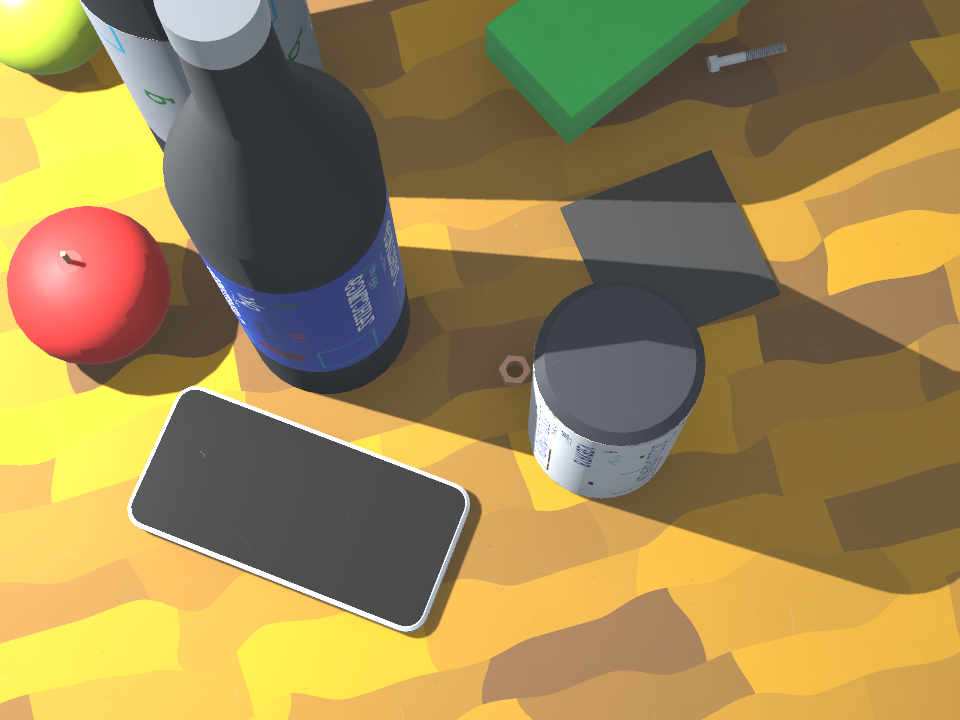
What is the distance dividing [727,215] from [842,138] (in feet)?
0.234

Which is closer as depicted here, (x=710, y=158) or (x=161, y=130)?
(x=161, y=130)

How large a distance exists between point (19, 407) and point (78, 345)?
65 millimetres

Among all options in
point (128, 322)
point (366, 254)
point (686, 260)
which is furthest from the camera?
point (686, 260)

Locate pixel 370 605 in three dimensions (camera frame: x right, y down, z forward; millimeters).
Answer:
(-49, 109, 647)

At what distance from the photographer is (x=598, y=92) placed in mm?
686

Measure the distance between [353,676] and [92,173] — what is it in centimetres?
27.5

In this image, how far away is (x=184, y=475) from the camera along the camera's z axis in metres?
0.664

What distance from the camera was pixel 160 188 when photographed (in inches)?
27.99

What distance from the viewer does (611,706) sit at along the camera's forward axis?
642mm

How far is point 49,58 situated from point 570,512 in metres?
0.324

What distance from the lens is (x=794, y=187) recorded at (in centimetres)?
70.7

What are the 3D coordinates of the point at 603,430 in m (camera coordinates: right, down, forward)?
(0.047, 0.027, 0.551)

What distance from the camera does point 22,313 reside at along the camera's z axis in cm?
63.9

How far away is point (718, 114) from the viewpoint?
0.717m

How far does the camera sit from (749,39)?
2.389ft

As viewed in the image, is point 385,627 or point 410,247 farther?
point 410,247

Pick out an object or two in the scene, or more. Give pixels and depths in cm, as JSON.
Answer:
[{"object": "bottle", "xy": [284, 199], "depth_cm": 48.2}, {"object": "tile", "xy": [675, 239], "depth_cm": 69.7}]
